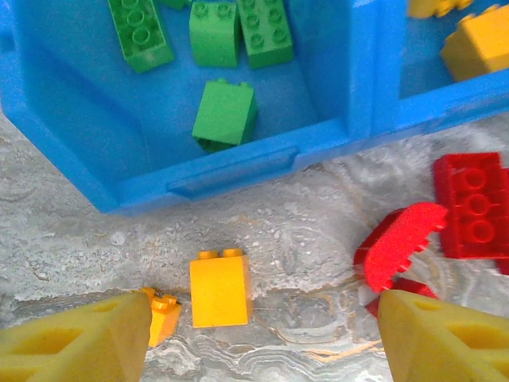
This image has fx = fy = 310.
Q: What two moves in the plane perpendicular to the gripper's axis would put the TCP in line with the green brick @ (141, 36)?
A) left 3.5 inches, down 3.0 inches
B) left 3.5 inches, up 3.0 inches
C) right 3.5 inches, down 3.0 inches
D) right 3.5 inches, up 3.0 inches
A: B
Q: How far off is the orange lego @ (219, 278) from the hand's fingertips?
A) 2.2 inches
B) 8.0 inches
C) 4.2 inches
D) 15.4 inches
A: C
Q: Which way, and how far, should the hand shift sideways to be centered on the blue bin @ (367, 83)?
A) left 1.8 inches
B) right 1.8 inches
A: B
Q: Would the gripper still be short of the green brick @ (141, 36) after advancing 10 inches in the direction it points?
A) No
B) Yes
A: A
Q: Is the blue bin @ (367, 83) still farther away than 2 inches along the line the tool tip is pointing?
A) No
B) Yes
A: B
Q: In the gripper frame, what's the up/down move from the current aim to the blue bin @ (367, 83)?
A) down 2.2 inches
B) up 2.2 inches
A: B
